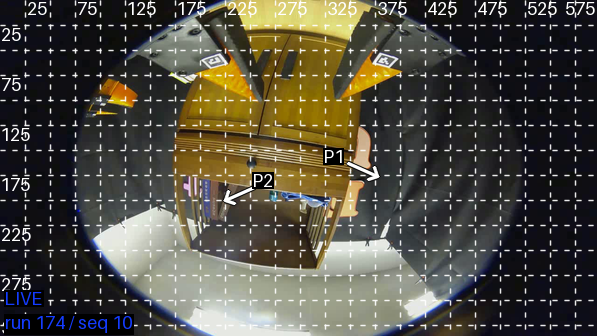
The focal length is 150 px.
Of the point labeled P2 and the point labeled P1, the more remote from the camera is the point labeled P1.
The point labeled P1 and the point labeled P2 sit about 1032 millimetres from each other.
